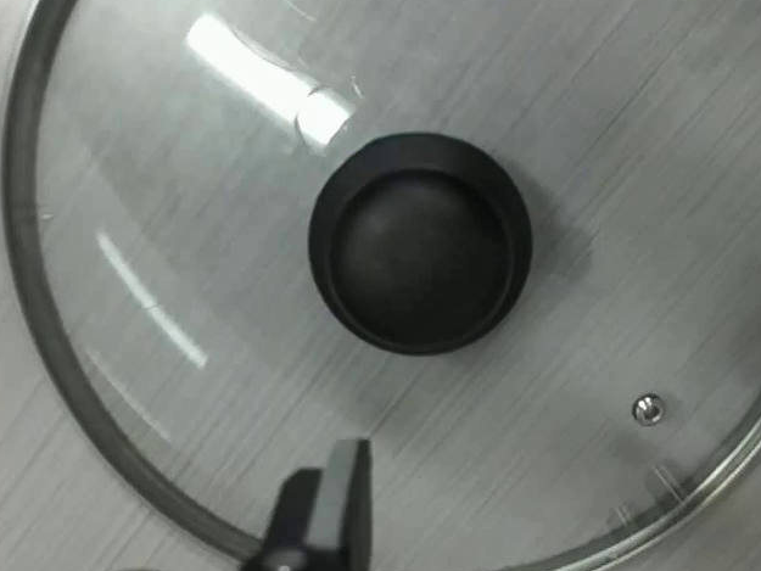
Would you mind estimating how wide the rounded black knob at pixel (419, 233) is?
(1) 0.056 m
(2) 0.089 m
1
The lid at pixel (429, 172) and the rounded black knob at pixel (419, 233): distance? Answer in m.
0.015 m.
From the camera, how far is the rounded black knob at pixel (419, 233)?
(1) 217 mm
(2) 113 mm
1
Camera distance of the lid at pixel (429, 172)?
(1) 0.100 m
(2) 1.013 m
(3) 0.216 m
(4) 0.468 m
3
